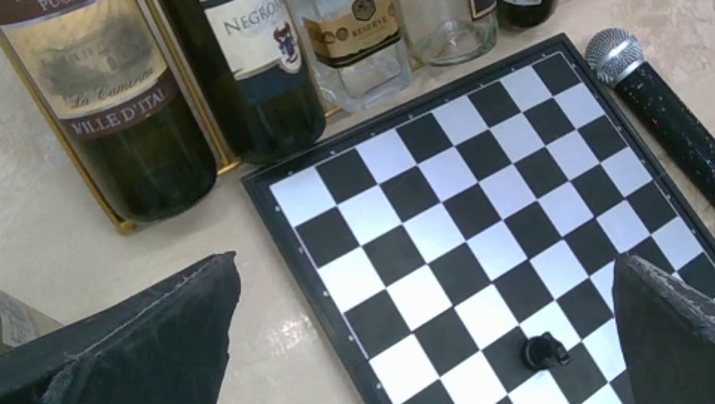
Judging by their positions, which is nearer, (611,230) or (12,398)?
(12,398)

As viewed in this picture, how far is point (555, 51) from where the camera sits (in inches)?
21.64

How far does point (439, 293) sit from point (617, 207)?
170 mm

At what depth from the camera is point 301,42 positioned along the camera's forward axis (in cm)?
45.4

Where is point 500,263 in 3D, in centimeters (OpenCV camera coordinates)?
(10.9, 4.7, 47.7)

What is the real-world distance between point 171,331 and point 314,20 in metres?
0.36

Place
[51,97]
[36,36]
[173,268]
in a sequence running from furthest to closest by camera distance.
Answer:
[173,268], [51,97], [36,36]

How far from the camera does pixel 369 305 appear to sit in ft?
1.50

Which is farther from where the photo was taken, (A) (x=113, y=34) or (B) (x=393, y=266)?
(B) (x=393, y=266)

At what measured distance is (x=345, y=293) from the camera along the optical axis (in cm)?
45.9

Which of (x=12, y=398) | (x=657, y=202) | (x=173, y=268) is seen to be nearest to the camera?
(x=12, y=398)

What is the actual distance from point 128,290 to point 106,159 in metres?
0.10

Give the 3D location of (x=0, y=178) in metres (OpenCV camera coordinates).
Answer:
(-0.243, -0.017, 0.482)

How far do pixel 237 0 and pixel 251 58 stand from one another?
0.04 m

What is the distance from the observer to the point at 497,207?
49.2cm

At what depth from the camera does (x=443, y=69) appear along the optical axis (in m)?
0.55

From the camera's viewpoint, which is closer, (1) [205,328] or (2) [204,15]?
(1) [205,328]

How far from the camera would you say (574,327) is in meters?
0.47

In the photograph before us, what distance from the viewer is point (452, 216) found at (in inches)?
19.13

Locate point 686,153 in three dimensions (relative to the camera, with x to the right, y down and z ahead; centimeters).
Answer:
(28.8, -4.1, 52.2)

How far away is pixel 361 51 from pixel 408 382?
23.6 centimetres

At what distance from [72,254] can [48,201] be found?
0.141ft

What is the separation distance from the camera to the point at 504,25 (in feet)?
1.89
